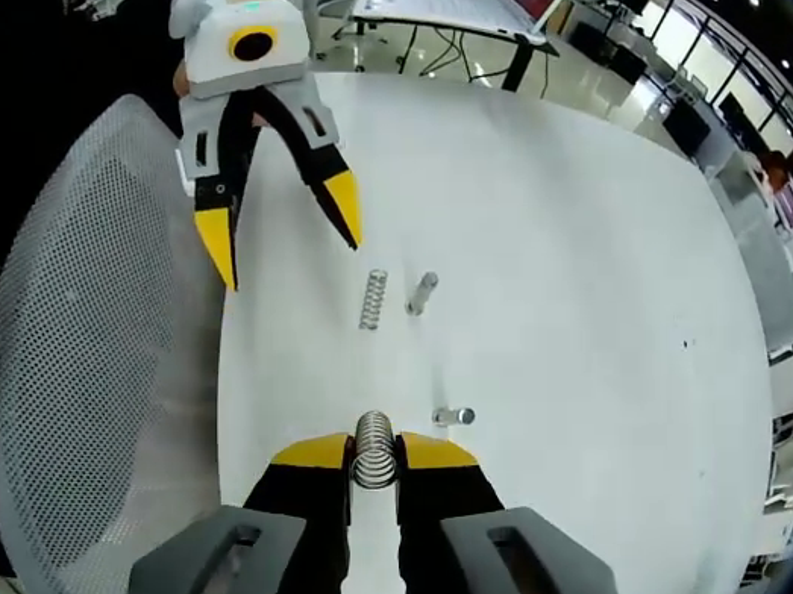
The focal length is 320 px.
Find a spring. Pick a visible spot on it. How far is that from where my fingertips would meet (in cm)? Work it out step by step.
Where the fingertips would meet: at (372, 444), depth ≈ 12.5 cm
Spring: at (378, 278), depth ≈ 28.5 cm
Forward = object depth - fingertip depth = 28.5 - 12.5 = 16.0 cm
Right of the fingertips ≈ 1.0 cm
Down from the fingertips ≈ -7.9 cm
Total distance = √(forward² + right² + down²) = √(16.0² + 1.0² + (-7.9)²) = 17.9 cm
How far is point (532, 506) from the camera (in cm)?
21.3
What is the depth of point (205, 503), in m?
0.20
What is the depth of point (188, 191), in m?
0.17
